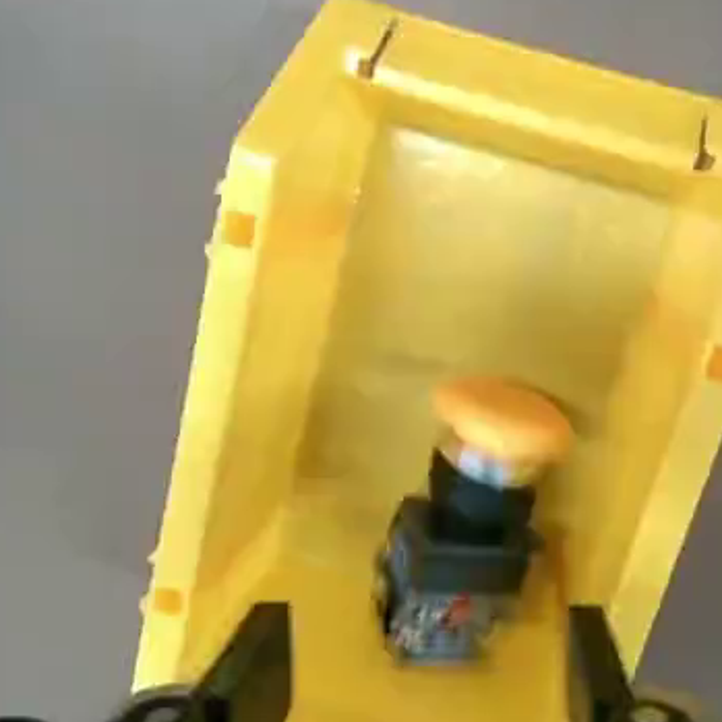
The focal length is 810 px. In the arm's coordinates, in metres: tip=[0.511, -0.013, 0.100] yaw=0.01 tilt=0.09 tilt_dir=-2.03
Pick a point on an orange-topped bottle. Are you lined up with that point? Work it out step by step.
Orange-topped bottle: pixel (474, 503)
Going straight down, the gripper lands at: (458, 510)
Gap right in the picture ≈ 0.005 m
Gap up in the picture ≈ 0.002 m
Picture right, in the arm's axes = (cos(yaw), sin(yaw)) = (cos(0.01), sin(0.01)) = (1.000, 0.010)
Picture up, in the arm's axes = (-sin(yaw), cos(yaw)) = (-0.010, 1.000)
Move = gap right * picture right + gap up * picture up = 0.005 * (1.000, 0.010) + 0.002 * (-0.010, 1.000) = (0.005, 0.002) m
Target = tip + move = (0.511, -0.013) + (0.005, 0.002) = (0.516, -0.011) m
Length of the move = sqrt(0.005^2 + 0.002^2) = 0.005 m
Lined up (within 0.02 m)? 0.005 < 0.02, so yes
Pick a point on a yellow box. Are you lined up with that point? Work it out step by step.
Yellow box: pixel (296, 245)
Going straight down, the gripper lands at: (458, 510)
Gap right in the picture ≈ -0.035 m
Gap up in the picture ≈ 0.074 m
Picture right, in the arm's axes = (cos(yaw), sin(yaw)) = (cos(0.01), sin(0.01)) = (1.000, 0.010)
Picture up, in the arm's axes = (-sin(yaw), cos(yaw)) = (-0.010, 1.000)
Move = gap right * picture right + gap up * picture up = -0.035 * (1.000, 0.010) + 0.074 * (-0.010, 1.000) = (-0.036, 0.074) m
Target = tip + move = (0.511, -0.013) + (-0.036, 0.074) = (0.475, 0.061) m
Length of the move = sqrt((-0.036)^2 + 0.074^2) = 0.082 m
Lined up (within 0.02 m)? 0.082 >= 0.02, so no
